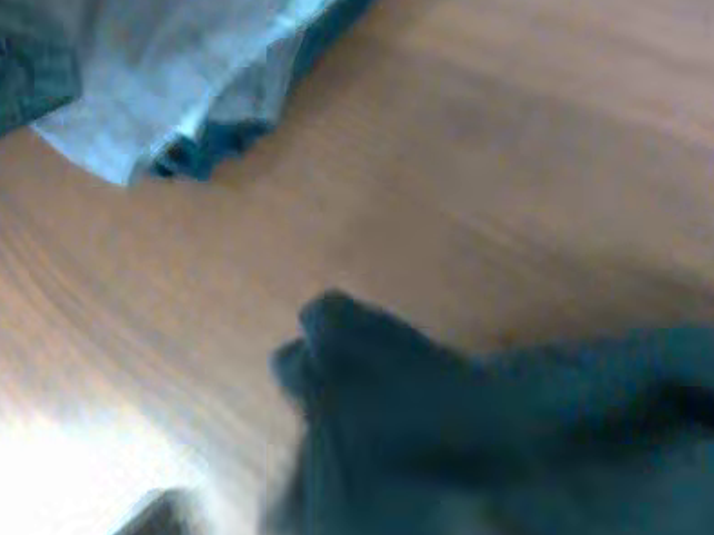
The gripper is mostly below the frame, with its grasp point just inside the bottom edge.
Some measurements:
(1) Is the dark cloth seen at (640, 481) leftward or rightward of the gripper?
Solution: Confirmed: right.
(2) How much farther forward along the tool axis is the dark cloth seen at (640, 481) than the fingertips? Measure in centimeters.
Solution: It's 12.5 centimeters.
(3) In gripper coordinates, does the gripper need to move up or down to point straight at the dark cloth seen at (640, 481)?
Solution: Move the gripper down.
